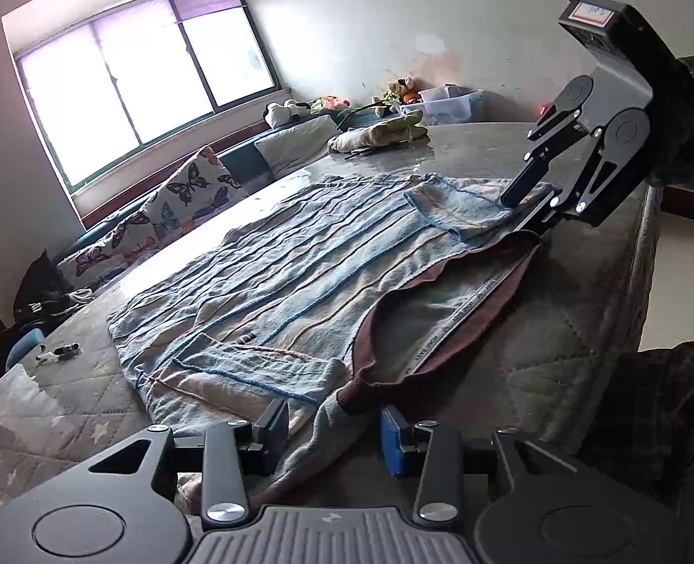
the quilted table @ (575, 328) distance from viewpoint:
0.18 metres
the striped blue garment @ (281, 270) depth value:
0.36 metres
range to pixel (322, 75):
2.62 metres
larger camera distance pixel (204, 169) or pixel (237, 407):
pixel (204, 169)
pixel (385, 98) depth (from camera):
2.21 metres
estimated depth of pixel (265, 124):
2.63 metres
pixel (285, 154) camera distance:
2.20 metres
